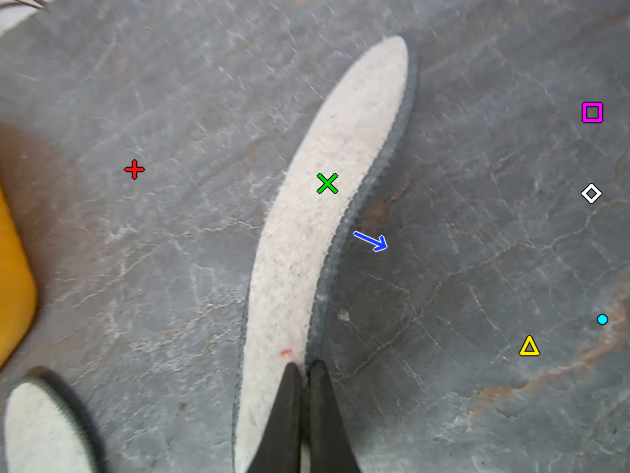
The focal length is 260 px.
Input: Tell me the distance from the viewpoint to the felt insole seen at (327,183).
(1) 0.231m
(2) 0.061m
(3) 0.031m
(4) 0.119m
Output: 4
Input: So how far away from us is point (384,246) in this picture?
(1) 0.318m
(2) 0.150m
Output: 2
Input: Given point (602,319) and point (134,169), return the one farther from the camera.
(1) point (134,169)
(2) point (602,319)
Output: 1
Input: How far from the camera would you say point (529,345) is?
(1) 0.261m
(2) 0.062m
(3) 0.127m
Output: 3
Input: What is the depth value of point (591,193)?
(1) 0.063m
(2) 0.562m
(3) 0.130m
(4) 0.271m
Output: 3
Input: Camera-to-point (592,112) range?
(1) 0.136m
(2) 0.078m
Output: 1
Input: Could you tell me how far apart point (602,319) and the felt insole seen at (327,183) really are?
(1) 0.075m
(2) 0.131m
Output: 2
